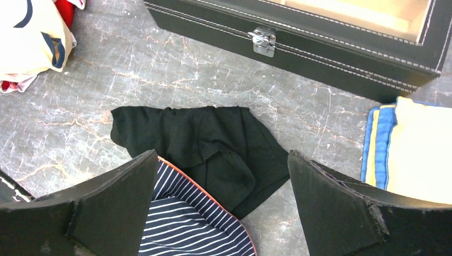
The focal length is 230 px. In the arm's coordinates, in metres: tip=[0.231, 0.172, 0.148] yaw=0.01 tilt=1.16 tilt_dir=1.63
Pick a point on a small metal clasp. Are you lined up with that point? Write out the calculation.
Small metal clasp: pixel (264, 38)
Where the gripper would land if lowered straight down: (234, 170)
Error right in the image ≈ 0.037 m
Error up in the image ≈ 0.141 m
Image right, in the arm's axes = (cos(yaw), sin(yaw)) = (cos(0.01), sin(0.01)) = (1.000, 0.010)
Image up, in the arm's axes = (-sin(yaw), cos(yaw)) = (-0.010, 1.000)
Move = error right * image right + error up * image up = 0.037 * (1.000, 0.010) + 0.141 * (-0.010, 1.000) = (0.036, 0.141) m
Target = tip + move = (0.231, 0.172) + (0.036, 0.141) = (0.267, 0.313) m
Distance to move = sqrt(0.036^2 + 0.141^2) = 0.146 m
Lined up (within 0.02 m)? 0.146 >= 0.02, so no
